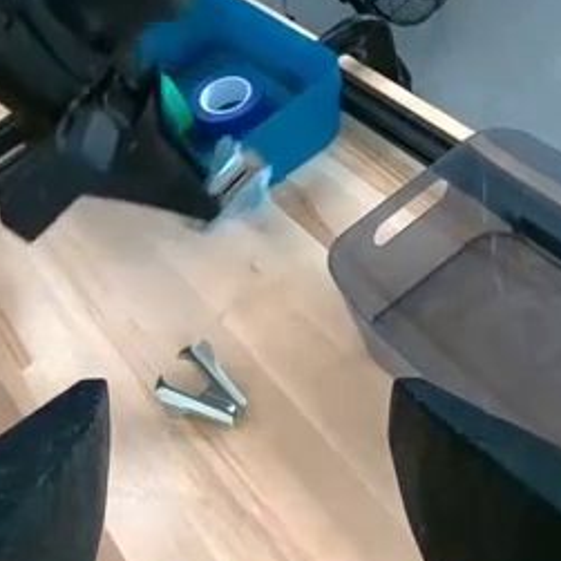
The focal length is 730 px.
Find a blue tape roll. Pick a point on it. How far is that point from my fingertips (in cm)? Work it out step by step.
Where the fingertips would meet: at (263, 410), depth: about 10.9 cm
Blue tape roll: at (226, 101), depth: about 59.0 cm
Forward = object depth - fingertip depth = 59.0 - 10.9 = 48.1 cm
Right of the fingertips: about 1.7 cm
Down from the fingertips: about -16.8 cm
Distance = sqrt(forward^2 + right^2 + down^2) = sqrt(48.1^2 + 1.7^2 + (-16.8)^2) = 51.0 cm
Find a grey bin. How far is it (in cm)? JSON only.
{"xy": [539, 293], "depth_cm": 43.5}
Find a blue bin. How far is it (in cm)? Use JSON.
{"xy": [226, 39], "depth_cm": 64.2}
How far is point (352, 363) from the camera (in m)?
0.45
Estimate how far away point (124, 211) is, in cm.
58.6
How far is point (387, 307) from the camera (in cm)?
46.3
